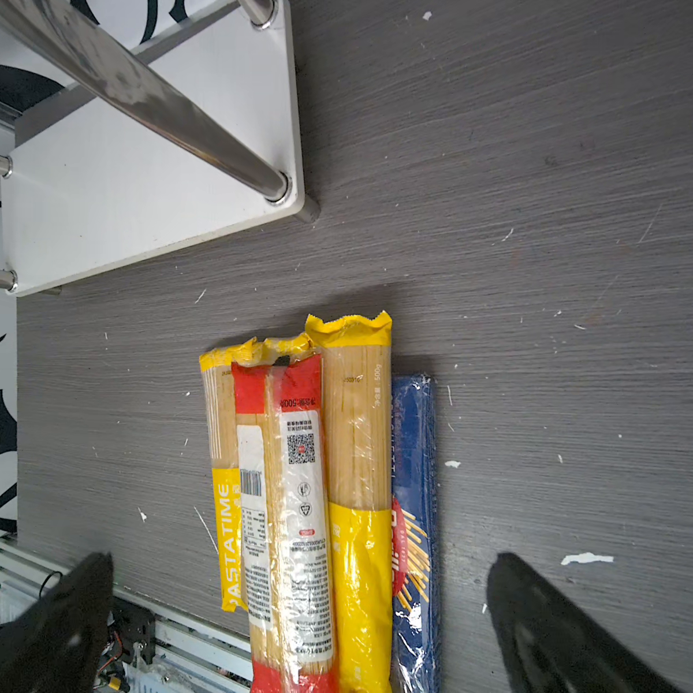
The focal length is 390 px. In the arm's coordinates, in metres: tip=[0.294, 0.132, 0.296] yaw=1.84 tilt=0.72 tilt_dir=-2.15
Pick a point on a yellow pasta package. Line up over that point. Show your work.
Yellow pasta package: pixel (349, 340)
Spot straight below the gripper: (474, 428)
Gap right in the image ~ -0.095 m
Gap up in the image ~ 0.071 m
Image right, in the arm's axes = (cos(yaw), sin(yaw)) = (cos(1.84), sin(1.84)) = (-0.266, 0.964)
Image up, in the arm's axes = (-sin(yaw), cos(yaw)) = (-0.964, -0.266)
Move = gap right * image right + gap up * image up = -0.095 * (-0.266, 0.964) + 0.071 * (-0.964, -0.266) = (-0.043, -0.110) m
Goal = tip + move = (0.294, 0.132) + (-0.043, -0.110) = (0.251, 0.022) m
Distance to move = sqrt((-0.043)**2 + (-0.110)**2) = 0.118 m
Already lined up (within 0.02 m)? 0.118 >= 0.02, so no
